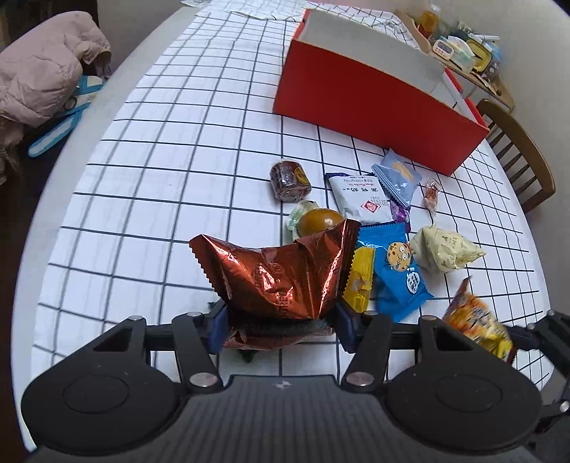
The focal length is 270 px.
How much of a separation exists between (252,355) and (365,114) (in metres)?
0.29

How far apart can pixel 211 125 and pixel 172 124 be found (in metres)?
0.05

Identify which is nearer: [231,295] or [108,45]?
[231,295]

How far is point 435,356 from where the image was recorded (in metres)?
0.06

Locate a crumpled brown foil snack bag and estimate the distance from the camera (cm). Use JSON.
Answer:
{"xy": [281, 271], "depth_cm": 12.8}

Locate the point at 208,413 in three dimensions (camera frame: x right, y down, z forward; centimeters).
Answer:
(-1.6, 3.8, 4.7)

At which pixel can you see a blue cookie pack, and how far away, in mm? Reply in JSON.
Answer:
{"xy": [399, 271], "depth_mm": 211}

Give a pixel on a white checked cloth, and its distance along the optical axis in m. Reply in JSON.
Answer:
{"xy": [160, 178], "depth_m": 0.240}

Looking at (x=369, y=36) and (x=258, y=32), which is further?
(x=258, y=32)

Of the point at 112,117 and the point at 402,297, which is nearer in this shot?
the point at 402,297

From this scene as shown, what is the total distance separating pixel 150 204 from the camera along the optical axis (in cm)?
22.4

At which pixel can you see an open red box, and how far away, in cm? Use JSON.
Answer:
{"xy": [374, 107], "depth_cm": 28.0}

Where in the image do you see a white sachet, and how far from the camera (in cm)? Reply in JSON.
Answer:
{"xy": [360, 199], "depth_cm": 25.8}

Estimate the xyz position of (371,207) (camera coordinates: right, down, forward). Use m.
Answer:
(0.089, -0.030, 0.256)

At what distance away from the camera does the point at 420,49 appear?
2.184ft

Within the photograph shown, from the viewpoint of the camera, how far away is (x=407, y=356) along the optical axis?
0.21 m

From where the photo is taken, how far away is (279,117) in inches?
12.53

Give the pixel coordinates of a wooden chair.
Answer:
(517, 153)

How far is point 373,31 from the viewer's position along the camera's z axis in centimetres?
34.4

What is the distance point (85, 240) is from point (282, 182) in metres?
0.19

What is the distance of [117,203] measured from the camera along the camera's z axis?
21.7 centimetres

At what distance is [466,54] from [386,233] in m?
1.04

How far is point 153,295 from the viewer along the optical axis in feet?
0.62
